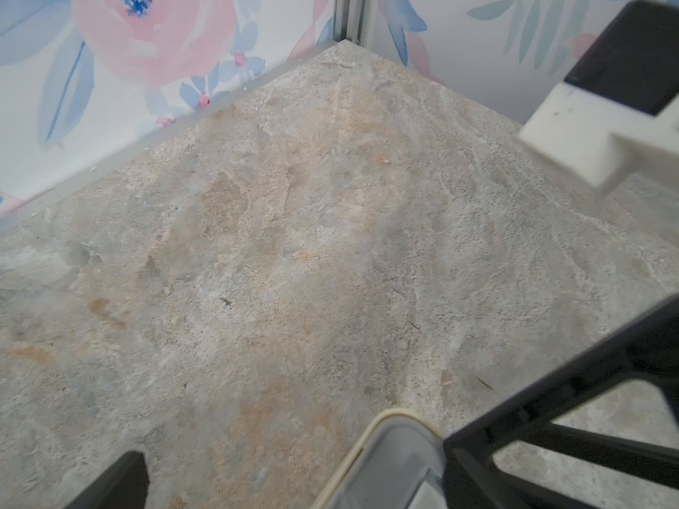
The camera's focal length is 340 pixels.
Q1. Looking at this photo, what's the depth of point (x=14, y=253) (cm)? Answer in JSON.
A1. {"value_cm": 21.4}

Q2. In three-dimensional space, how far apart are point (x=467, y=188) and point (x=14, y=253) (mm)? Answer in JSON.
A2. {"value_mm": 351}

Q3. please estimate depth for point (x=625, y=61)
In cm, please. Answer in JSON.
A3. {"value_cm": 11.1}

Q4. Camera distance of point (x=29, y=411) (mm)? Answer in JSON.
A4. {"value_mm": 161}

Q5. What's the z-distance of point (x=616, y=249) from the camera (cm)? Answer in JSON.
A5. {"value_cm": 27.9}

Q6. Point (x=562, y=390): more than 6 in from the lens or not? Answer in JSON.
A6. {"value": false}

